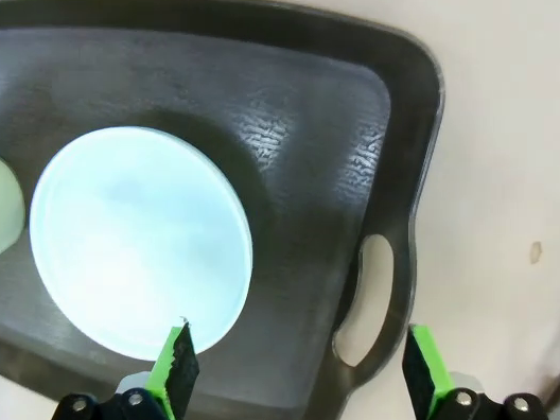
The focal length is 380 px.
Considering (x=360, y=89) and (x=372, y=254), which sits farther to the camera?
(x=372, y=254)

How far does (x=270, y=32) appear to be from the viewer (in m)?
0.176

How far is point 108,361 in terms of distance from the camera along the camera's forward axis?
0.258 metres

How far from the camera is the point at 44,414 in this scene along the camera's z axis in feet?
0.987

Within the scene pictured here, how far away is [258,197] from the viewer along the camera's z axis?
0.211 metres

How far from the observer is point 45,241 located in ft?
0.564

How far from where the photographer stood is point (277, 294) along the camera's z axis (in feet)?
0.749

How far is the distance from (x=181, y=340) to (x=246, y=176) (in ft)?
0.349

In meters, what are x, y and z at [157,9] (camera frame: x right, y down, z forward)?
(-0.062, -0.102, 0.171)

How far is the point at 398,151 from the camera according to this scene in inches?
7.36

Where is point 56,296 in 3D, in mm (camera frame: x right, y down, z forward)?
(-120, 45, 179)

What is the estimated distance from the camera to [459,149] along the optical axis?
0.644 feet

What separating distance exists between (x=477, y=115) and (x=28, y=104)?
0.891 feet

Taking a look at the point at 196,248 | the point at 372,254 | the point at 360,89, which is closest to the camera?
the point at 196,248

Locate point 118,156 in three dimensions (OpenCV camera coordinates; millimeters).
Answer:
(-70, -24, 157)

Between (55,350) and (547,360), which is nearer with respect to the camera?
(547,360)

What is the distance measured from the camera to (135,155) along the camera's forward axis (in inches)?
6.15

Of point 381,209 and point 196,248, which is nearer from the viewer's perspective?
point 196,248

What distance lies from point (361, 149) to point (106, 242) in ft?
0.450

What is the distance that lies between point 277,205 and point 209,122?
58 millimetres

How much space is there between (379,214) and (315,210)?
0.115 feet

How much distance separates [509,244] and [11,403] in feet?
1.583

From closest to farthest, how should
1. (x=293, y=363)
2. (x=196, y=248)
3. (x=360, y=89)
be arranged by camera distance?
(x=196, y=248)
(x=360, y=89)
(x=293, y=363)
